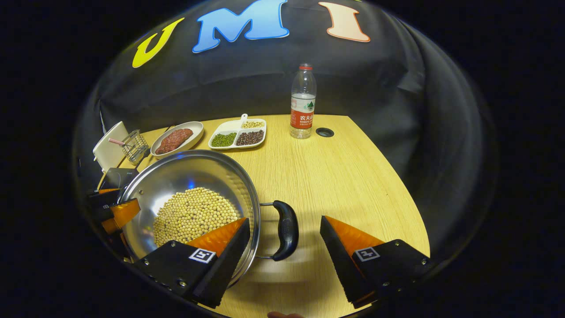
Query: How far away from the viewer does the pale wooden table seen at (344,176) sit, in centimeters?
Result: 27 centimeters.
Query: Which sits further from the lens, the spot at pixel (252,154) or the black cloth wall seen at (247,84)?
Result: The black cloth wall seen at (247,84).
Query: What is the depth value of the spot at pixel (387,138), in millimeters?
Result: 484 millimeters.
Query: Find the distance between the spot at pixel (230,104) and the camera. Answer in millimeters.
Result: 462 millimeters.
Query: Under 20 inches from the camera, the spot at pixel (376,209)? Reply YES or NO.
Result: YES.
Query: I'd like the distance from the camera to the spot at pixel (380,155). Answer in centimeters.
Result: 32 centimeters.
